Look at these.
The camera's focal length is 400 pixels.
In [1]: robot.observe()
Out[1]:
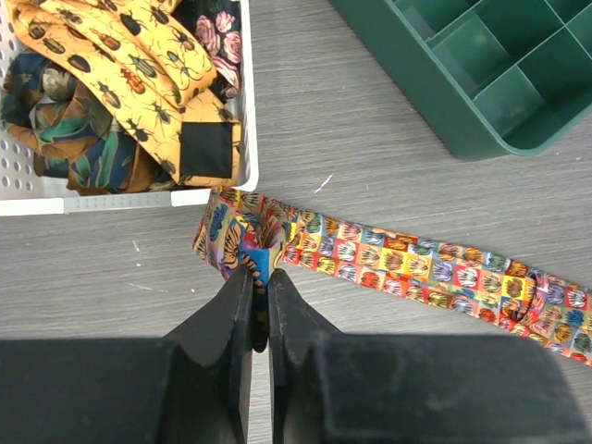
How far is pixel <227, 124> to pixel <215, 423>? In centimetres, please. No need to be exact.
30cm
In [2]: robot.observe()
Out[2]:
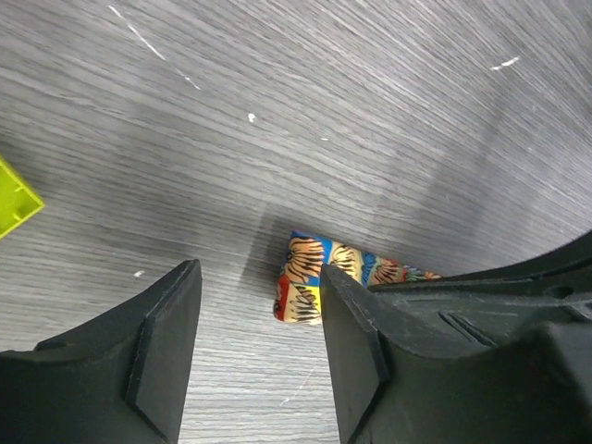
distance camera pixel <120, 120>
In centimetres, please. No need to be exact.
13cm
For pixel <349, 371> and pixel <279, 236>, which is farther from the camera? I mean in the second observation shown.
Pixel <279, 236>
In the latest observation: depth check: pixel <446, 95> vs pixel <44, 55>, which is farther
Pixel <446, 95>
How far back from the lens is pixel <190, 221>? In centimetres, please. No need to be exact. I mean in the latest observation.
15cm
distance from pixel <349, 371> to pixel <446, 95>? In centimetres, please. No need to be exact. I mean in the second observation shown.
17cm
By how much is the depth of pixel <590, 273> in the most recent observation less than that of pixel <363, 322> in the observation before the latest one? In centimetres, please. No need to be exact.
22cm
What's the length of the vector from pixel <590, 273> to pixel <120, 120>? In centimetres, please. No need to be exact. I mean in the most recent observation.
19cm
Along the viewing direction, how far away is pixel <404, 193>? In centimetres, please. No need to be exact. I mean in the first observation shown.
40cm
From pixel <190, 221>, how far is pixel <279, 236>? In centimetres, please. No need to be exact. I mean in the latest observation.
4cm
